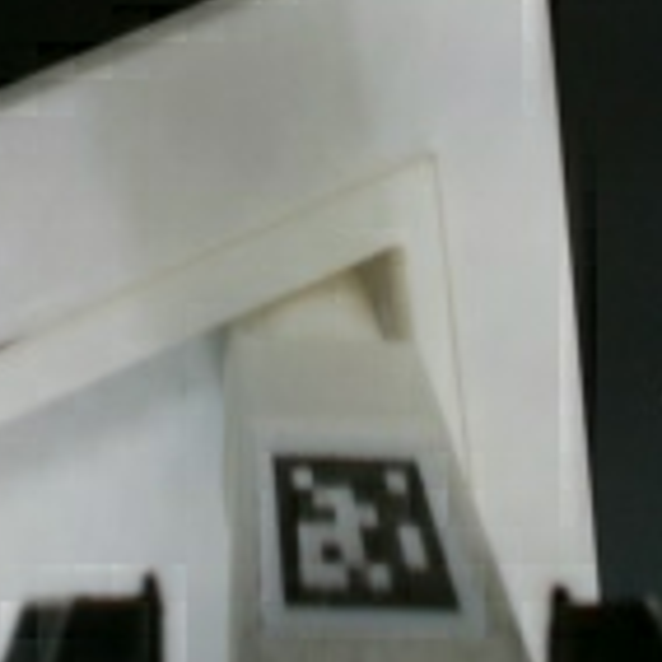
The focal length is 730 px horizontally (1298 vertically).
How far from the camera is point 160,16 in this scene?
13.7cm

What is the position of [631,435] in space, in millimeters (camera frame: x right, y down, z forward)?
(66, 13, 166)

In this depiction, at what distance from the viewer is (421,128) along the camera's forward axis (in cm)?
11.9

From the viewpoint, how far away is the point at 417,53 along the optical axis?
0.116 meters

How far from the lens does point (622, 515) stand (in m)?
0.169

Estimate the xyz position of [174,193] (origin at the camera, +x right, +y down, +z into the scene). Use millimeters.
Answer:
(-25, -12, 116)

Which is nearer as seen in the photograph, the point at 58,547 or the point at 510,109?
the point at 510,109

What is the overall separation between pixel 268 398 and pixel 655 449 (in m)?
0.097

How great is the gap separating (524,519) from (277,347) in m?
0.047

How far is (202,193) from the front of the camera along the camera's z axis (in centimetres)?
11.7

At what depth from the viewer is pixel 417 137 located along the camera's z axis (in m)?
0.119

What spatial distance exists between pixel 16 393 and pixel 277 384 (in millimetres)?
43

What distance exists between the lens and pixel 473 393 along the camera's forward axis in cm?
12.7

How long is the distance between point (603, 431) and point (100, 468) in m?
0.108

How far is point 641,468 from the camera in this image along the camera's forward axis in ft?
0.549

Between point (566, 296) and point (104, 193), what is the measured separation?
77mm

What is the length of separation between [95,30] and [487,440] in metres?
0.083

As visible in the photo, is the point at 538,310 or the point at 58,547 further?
the point at 58,547

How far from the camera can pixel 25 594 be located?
0.153 metres

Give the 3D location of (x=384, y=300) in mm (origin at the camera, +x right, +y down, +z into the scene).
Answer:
(9, -3, 129)

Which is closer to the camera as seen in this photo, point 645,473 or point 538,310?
point 538,310
